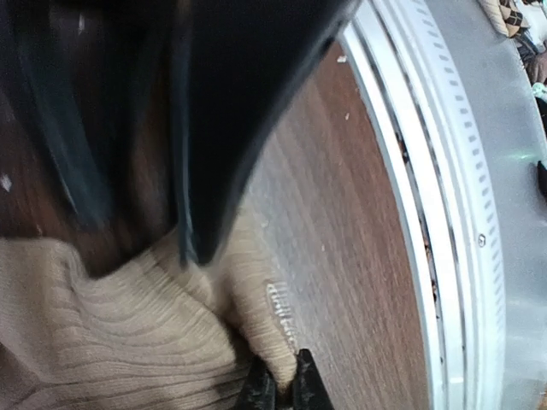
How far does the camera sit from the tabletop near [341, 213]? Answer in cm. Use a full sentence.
The tabletop near [341, 213] sits 12.2 centimeters from the camera.
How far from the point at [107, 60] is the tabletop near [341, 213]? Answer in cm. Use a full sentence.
Going straight from the tabletop near [341, 213] to the point at [107, 60] covers 11.1 centimeters.
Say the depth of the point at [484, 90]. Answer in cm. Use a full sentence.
The point at [484, 90] sits 21.8 centimeters from the camera.
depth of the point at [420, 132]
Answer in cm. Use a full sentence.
The point at [420, 132] sits 15.5 centimeters from the camera.
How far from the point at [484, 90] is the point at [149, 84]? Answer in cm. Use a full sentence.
The point at [149, 84] and the point at [484, 90] sit about 28.9 centimeters from each other.
